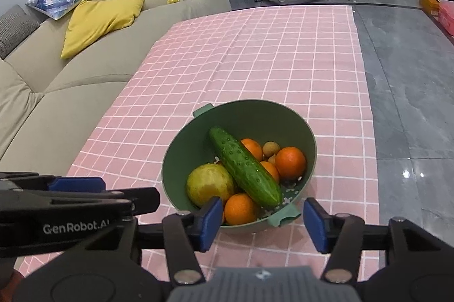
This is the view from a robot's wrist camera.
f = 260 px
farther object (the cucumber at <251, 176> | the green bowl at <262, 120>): The green bowl.
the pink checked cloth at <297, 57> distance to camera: 0.577 m.
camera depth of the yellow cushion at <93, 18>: 0.997 m.
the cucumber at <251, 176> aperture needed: 0.036 m.
